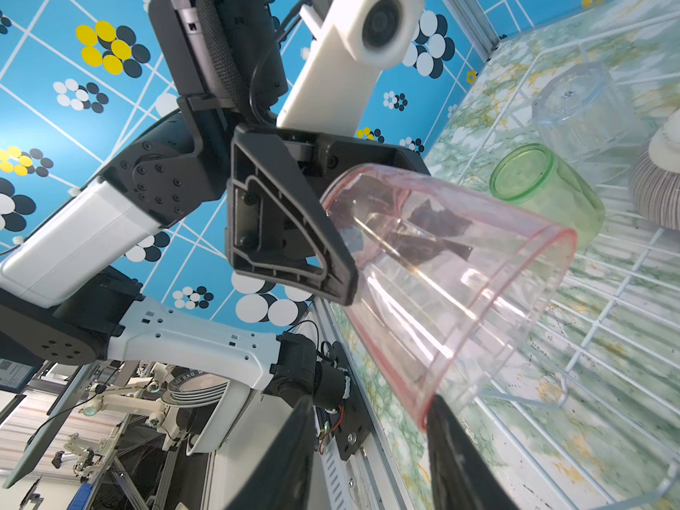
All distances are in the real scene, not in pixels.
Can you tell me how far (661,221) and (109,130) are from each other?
81.2 centimetres

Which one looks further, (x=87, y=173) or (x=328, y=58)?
(x=87, y=173)

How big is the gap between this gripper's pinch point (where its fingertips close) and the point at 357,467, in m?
0.395

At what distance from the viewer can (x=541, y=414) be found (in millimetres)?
256

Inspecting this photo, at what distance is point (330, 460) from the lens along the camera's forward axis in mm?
465

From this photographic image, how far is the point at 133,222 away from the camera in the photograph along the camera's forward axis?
0.845ft

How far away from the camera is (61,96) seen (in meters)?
0.547

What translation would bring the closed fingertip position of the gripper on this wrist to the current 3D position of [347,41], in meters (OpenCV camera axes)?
(-0.005, -0.139, 0.032)

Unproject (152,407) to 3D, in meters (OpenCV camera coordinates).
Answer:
(-0.698, 0.539, 1.175)

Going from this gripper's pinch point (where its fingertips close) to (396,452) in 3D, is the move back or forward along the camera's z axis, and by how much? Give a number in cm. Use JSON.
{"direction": "back", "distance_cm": 2.8}

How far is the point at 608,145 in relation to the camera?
251 mm

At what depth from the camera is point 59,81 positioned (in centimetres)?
54.0

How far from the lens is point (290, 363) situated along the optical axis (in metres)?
0.442

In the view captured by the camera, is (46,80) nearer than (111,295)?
No

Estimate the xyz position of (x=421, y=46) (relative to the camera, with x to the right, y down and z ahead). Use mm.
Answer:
(195, -465, 647)

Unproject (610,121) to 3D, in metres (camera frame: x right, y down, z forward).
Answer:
(0.254, -0.118, 0.238)

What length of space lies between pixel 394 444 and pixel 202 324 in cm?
41.2

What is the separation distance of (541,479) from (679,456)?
100 millimetres

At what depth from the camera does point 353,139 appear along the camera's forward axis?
0.564 ft

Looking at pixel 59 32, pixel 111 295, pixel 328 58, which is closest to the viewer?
pixel 328 58

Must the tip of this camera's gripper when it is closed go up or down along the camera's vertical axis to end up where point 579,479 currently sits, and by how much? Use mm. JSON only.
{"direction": "down", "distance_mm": 124}

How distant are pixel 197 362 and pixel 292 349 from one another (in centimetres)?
12.8

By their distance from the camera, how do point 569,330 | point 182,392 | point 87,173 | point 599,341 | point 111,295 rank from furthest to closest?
point 182,392, point 87,173, point 111,295, point 569,330, point 599,341

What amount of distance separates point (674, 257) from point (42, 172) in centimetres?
92.0

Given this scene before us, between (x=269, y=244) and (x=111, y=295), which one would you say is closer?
(x=269, y=244)

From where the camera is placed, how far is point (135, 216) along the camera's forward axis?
253mm

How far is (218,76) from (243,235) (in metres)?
0.109
